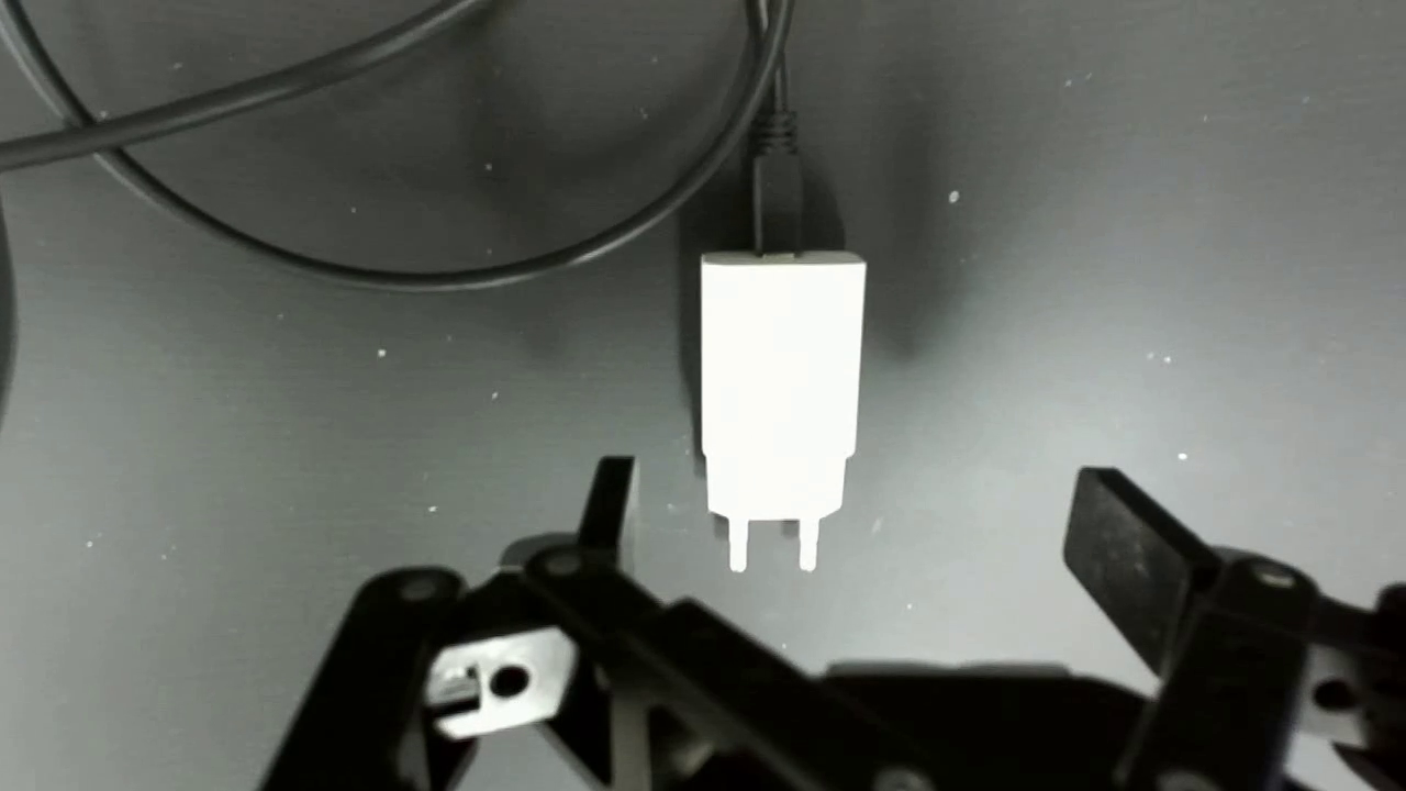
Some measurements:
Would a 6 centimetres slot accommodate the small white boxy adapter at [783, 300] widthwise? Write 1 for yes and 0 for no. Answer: 1
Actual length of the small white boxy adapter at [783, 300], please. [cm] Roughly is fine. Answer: 7 centimetres
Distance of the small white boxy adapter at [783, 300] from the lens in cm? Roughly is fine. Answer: 19 centimetres
